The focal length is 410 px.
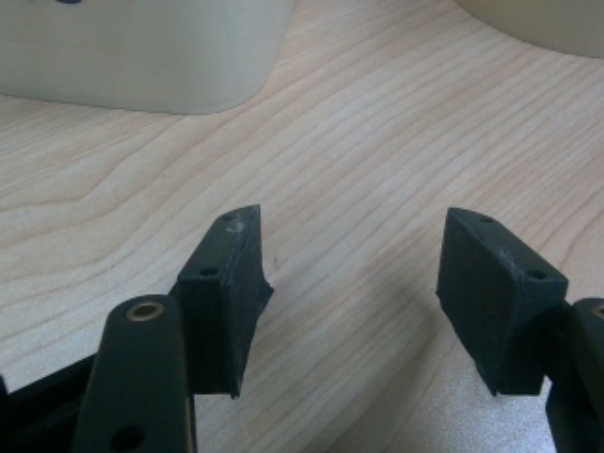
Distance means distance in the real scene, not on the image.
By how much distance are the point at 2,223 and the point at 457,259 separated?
0.131 meters

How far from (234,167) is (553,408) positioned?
10.8 cm

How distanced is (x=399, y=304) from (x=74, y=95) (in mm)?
133

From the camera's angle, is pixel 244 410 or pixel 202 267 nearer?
pixel 202 267

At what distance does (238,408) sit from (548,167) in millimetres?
125

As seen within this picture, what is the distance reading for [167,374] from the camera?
5.5cm

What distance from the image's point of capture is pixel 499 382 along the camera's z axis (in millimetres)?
73

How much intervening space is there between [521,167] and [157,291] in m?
0.124

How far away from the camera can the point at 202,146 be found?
0.143 meters

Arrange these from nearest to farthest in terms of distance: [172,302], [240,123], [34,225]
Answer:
[172,302] < [34,225] < [240,123]

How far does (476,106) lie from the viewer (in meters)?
0.153

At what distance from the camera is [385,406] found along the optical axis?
3.86 inches

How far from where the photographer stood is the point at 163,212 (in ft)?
0.422

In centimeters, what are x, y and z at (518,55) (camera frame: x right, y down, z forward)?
(9.1, -7.2, 16.9)

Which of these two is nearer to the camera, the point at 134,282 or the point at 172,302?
the point at 172,302

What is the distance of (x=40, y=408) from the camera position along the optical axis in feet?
0.208

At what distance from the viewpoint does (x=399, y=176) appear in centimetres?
13.5

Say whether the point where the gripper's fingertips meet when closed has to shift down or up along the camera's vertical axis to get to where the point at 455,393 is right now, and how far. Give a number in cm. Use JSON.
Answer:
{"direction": "down", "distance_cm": 3.4}

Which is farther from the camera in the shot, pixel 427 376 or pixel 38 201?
pixel 38 201

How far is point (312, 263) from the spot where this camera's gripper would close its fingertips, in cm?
1.2

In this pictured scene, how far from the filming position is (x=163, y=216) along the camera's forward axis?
128 mm

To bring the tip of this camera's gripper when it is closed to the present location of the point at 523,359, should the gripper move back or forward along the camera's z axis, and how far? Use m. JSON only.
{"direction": "back", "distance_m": 0.042}

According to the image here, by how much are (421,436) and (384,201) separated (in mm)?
68

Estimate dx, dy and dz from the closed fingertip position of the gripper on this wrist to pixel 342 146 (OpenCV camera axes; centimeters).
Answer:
(0.1, -3.6, 2.9)

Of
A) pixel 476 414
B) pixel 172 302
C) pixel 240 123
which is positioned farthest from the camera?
pixel 240 123

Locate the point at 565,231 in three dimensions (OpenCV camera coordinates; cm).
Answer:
(8.2, 0.1, 12.4)

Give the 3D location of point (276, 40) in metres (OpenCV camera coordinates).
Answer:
(-0.010, -0.073, 0.160)
